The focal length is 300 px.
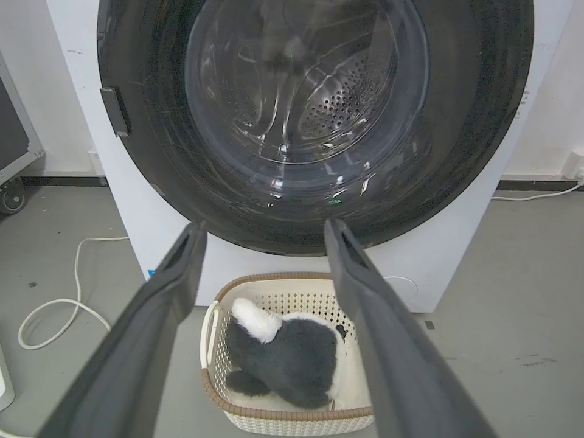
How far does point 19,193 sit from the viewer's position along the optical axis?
975 mm

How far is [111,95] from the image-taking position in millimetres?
332

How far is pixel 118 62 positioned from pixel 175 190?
6.79 inches

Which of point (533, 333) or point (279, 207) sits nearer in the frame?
point (279, 207)

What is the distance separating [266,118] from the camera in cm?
42.9

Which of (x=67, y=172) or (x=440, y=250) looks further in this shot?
(x=67, y=172)

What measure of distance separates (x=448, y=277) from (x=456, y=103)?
1.143ft

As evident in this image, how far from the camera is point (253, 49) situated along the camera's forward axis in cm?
36.8

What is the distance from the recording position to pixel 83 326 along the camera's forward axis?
0.627 meters

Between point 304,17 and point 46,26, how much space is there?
87.7 centimetres

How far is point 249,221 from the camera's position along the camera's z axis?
17.51 inches

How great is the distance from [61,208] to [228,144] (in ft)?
3.000

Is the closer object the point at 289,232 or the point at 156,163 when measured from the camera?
the point at 156,163

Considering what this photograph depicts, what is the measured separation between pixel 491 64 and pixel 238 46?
29.1 centimetres

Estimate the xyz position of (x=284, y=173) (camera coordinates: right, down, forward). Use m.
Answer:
(-0.013, -0.073, 0.472)

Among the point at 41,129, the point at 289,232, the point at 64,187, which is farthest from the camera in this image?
the point at 64,187

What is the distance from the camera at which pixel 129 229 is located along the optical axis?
508mm

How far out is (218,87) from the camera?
0.391 meters

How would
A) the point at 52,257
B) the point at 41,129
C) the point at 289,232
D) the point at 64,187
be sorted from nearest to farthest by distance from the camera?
1. the point at 289,232
2. the point at 52,257
3. the point at 41,129
4. the point at 64,187

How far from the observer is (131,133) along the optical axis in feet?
1.214

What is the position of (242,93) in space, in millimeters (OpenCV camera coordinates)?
(-69, -174, 403)

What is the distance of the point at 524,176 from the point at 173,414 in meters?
1.245

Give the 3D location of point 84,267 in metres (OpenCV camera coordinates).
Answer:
(-0.564, 0.133, 0.768)
